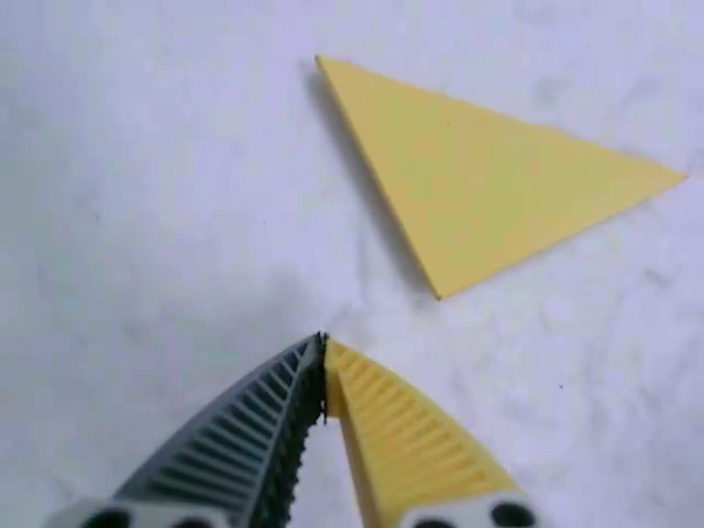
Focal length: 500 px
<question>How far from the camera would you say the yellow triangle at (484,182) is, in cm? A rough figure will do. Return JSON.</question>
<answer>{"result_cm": 13}</answer>
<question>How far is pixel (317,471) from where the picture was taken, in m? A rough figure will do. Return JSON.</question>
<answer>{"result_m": 0.14}</answer>
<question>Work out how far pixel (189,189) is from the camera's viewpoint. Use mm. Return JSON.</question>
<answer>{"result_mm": 137}</answer>
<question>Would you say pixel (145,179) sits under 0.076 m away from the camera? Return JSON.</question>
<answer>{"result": false}</answer>
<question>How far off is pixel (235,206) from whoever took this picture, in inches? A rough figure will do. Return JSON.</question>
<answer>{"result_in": 5}</answer>
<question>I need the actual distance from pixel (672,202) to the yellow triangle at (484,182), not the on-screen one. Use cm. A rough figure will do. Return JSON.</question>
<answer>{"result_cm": 5}</answer>
